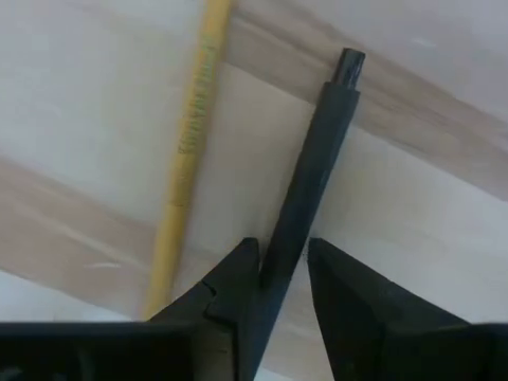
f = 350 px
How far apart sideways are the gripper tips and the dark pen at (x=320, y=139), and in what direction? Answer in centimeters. Right: 0.8 centimetres.
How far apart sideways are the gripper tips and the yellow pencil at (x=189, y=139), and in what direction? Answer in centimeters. Left: 2.8 centimetres.
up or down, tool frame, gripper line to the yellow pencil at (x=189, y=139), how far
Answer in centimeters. Up: 3.6 centimetres.
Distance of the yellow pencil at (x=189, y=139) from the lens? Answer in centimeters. 9.6 centimetres.
